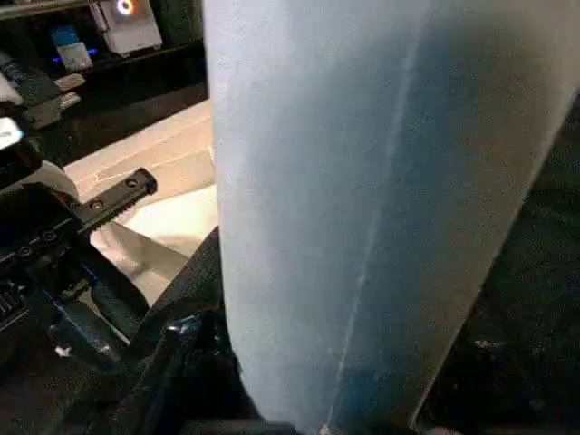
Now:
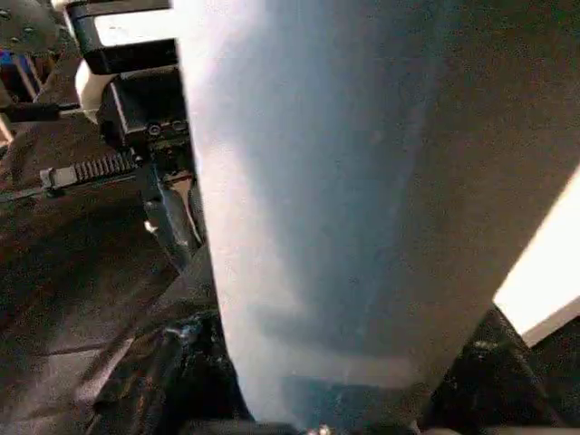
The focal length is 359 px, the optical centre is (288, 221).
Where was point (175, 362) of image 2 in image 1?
on the gripper
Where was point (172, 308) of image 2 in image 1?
on the gripper
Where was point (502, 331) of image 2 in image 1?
on the gripper
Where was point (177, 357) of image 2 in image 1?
on the gripper
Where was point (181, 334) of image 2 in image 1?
on the gripper
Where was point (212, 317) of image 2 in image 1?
on the gripper
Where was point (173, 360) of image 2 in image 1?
on the gripper
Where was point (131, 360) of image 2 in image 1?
on the gripper
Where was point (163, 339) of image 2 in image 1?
on the gripper
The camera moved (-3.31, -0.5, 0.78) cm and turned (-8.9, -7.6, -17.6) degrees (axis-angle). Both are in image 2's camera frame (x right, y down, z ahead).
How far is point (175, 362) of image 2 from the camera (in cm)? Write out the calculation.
Same point in image 1: it moves with the camera, so can't triangulate
Depth by eye ≈ 6.3 cm
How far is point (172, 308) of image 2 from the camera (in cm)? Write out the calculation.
Same point in image 1: it moves with the camera, so can't triangulate
Depth by eye ≈ 7.2 cm
